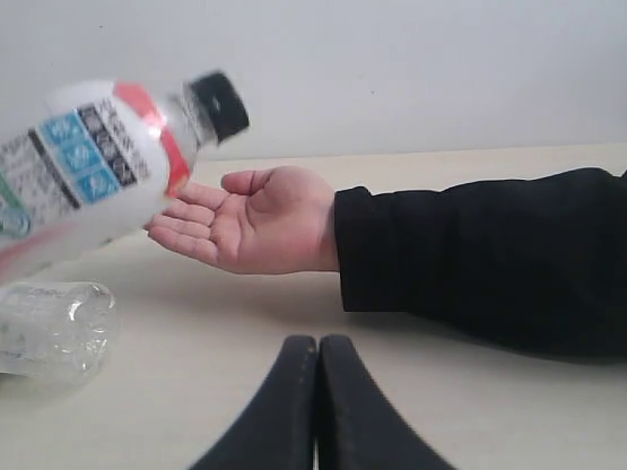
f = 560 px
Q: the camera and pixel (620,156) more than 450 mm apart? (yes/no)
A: yes
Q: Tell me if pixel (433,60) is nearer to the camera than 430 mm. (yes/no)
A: no
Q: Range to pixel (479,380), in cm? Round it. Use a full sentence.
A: Pixel (479,380) is at a depth of 38 cm.
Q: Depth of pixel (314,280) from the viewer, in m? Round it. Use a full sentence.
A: Pixel (314,280) appears at a camera distance of 0.48 m.
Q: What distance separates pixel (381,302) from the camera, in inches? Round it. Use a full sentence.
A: The distance from the camera to pixel (381,302) is 15 in.
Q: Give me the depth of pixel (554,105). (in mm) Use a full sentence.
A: Pixel (554,105) has a depth from the camera of 675 mm.
